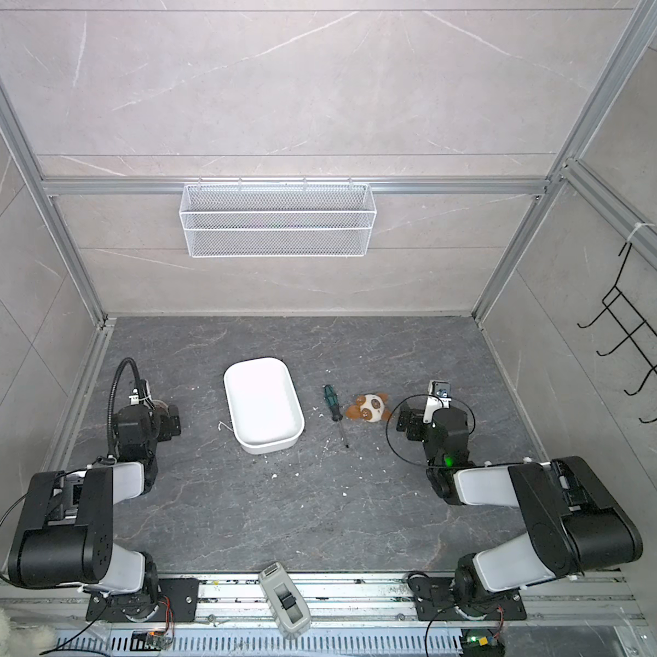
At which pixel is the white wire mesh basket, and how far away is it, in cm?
(214, 224), 90.0 cm
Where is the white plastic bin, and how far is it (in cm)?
(266, 412), 101.3 cm
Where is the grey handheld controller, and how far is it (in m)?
(283, 595), 0.721 m
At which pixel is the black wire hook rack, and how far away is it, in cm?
(618, 302), 77.8 cm
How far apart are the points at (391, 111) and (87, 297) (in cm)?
92.5
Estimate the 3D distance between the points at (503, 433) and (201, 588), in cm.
77.9
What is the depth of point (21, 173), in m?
0.881
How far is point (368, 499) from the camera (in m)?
0.876
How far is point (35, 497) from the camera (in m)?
0.472
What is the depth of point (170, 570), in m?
0.791
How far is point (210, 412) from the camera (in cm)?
101.3
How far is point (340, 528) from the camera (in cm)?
83.8
